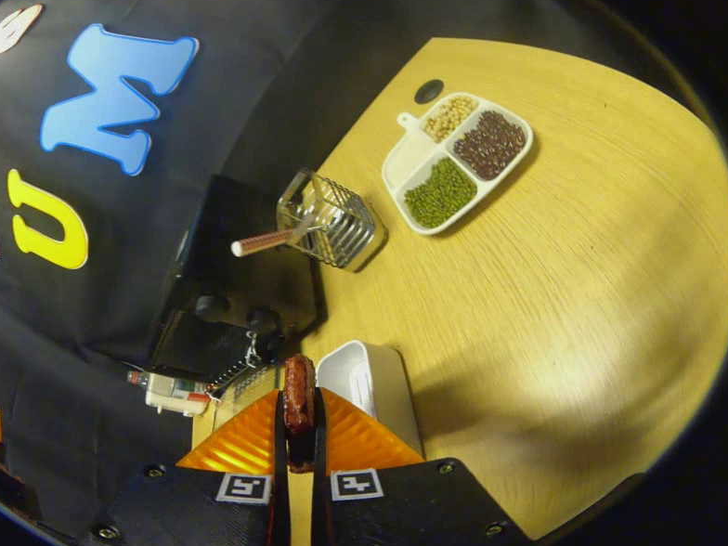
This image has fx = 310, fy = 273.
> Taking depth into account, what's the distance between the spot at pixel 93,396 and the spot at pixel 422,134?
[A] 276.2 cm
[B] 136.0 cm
B
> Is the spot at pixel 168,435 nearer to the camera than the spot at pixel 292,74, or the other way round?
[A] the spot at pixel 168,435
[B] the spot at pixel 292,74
B
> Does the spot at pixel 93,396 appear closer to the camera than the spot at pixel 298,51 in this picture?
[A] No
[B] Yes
A
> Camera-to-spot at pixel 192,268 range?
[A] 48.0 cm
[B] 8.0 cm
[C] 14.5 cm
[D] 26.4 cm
D
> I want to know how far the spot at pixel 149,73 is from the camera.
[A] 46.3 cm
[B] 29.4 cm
B
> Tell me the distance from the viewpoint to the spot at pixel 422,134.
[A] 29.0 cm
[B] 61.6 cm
A
